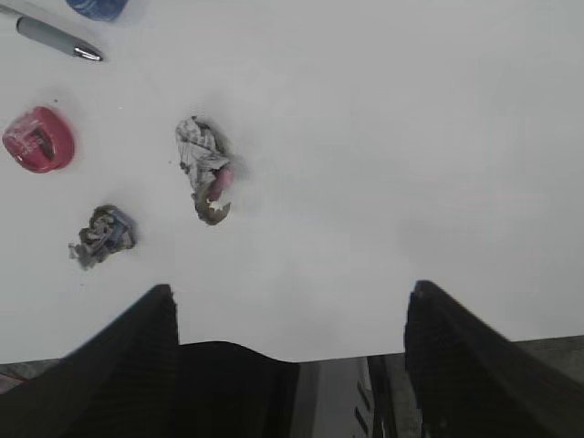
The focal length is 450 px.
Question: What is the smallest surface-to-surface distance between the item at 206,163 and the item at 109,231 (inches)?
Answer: roughly 2.1 inches

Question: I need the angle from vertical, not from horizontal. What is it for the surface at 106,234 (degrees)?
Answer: roughly 48°

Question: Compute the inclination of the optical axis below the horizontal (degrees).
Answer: roughly 73°

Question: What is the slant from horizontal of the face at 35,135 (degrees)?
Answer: roughly 13°

